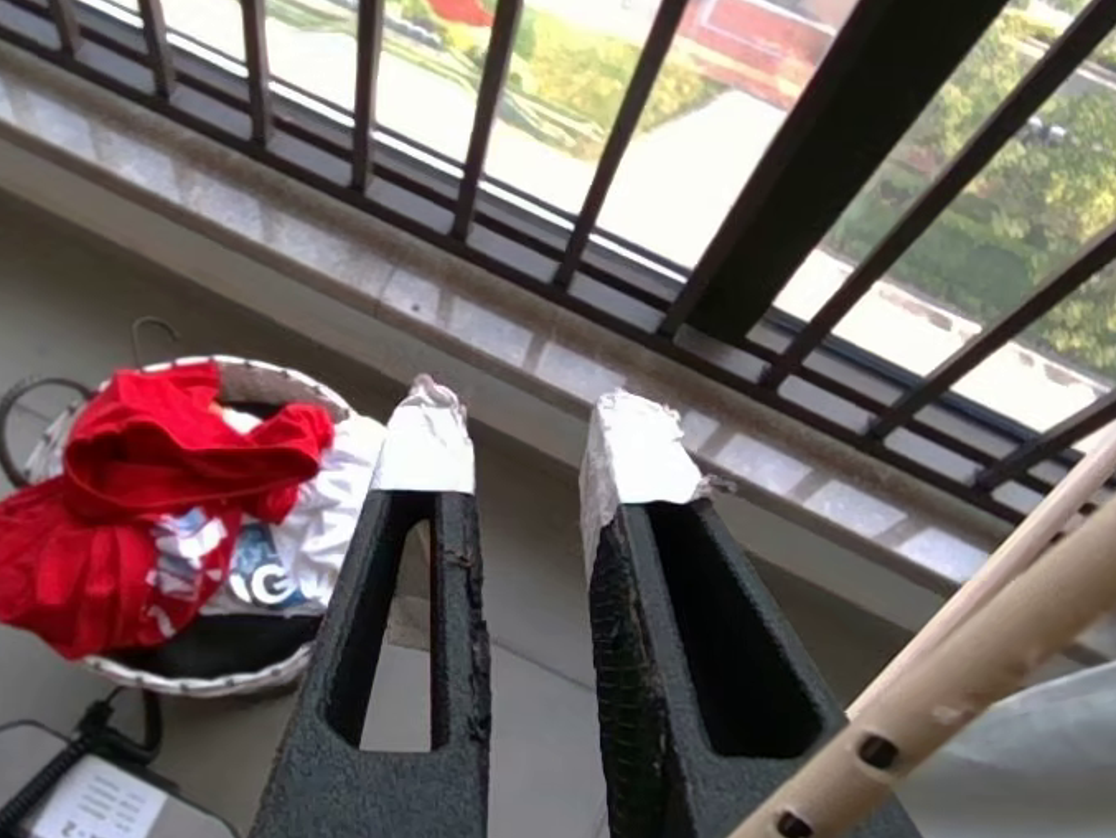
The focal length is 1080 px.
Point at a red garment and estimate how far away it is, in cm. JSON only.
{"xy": [159, 459], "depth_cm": 104.9}
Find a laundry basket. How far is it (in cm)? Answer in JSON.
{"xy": [261, 385], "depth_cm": 117.2}
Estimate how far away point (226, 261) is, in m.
1.35
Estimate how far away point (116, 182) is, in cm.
129.0
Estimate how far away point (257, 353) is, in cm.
151.0
